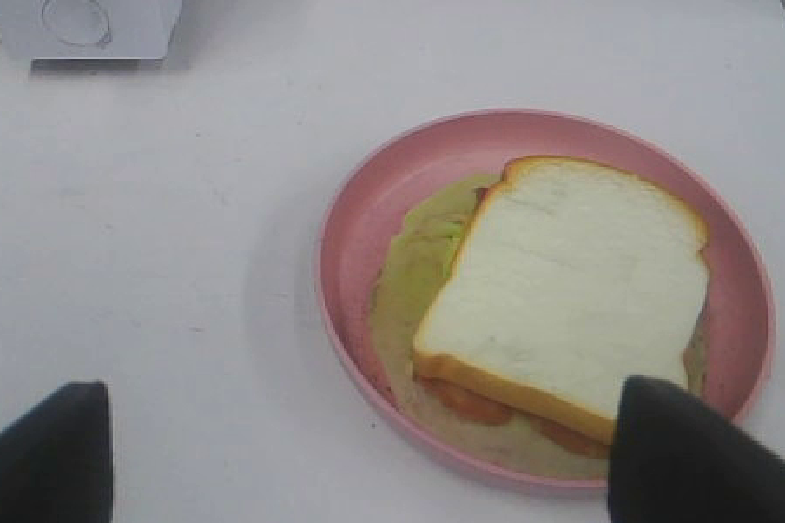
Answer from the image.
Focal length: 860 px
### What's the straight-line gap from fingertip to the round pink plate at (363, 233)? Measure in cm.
32.3 cm

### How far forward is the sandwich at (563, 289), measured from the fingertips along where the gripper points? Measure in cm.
23.3 cm

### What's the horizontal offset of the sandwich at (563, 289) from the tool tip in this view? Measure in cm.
right 9.1 cm

